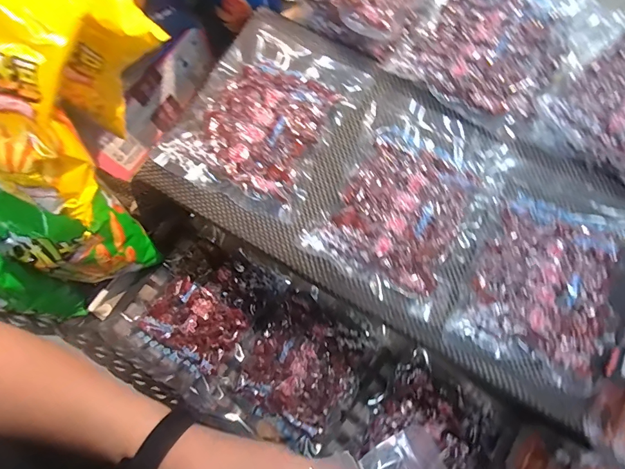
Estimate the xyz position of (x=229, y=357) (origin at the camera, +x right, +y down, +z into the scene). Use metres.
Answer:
(-0.120, 0.180, 0.593)

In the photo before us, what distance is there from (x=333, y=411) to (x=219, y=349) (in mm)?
187

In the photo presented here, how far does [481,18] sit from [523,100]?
12.7 centimetres

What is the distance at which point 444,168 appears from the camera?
1.604ft

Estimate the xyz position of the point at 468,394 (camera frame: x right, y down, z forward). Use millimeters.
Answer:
(226, 231, 565)

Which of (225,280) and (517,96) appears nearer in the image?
(517,96)

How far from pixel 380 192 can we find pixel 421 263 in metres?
0.099

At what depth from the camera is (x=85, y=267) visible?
1.784ft

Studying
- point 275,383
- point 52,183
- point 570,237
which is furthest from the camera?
point 275,383

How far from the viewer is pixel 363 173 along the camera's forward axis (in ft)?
1.611

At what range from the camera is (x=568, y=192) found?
48.0 centimetres

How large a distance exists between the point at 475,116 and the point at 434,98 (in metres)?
0.059

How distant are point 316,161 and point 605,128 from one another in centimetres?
35.6

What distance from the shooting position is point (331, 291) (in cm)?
49.0

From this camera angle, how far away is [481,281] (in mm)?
441

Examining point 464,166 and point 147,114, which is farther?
point 147,114

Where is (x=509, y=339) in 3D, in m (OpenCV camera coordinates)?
(0.222, 0.118, 0.438)

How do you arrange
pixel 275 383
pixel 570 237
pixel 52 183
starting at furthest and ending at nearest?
pixel 275 383
pixel 570 237
pixel 52 183

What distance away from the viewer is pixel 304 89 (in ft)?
1.739

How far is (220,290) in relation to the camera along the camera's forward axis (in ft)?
2.003

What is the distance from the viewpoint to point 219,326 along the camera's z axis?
23.63 inches

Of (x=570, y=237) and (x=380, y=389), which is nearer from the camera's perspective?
(x=570, y=237)

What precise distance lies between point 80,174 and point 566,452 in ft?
1.953
